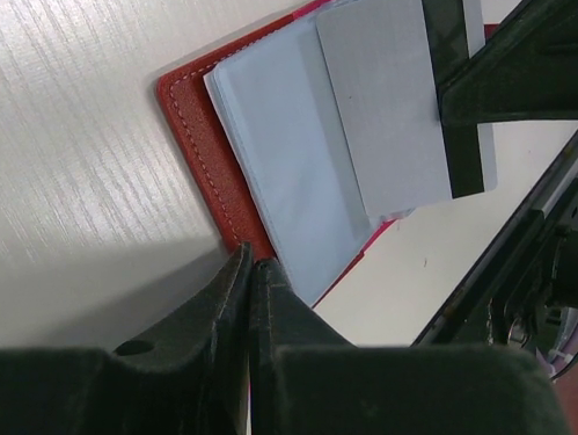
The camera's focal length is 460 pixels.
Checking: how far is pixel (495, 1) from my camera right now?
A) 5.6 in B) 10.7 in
B
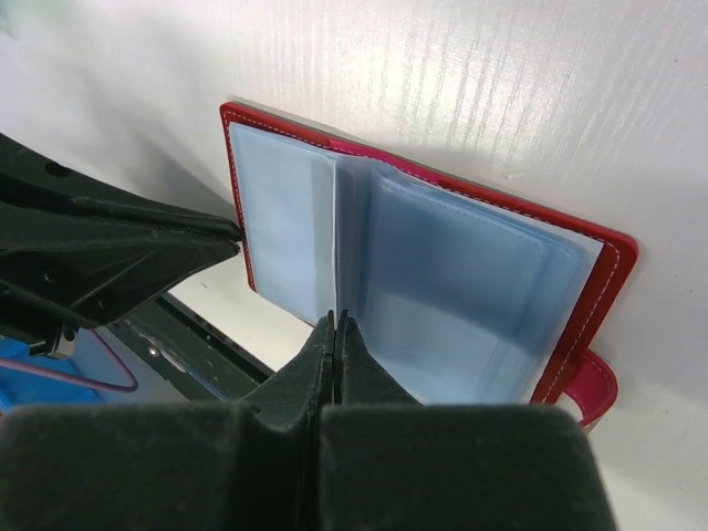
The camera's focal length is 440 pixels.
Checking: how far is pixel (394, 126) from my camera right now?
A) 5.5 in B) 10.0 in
A
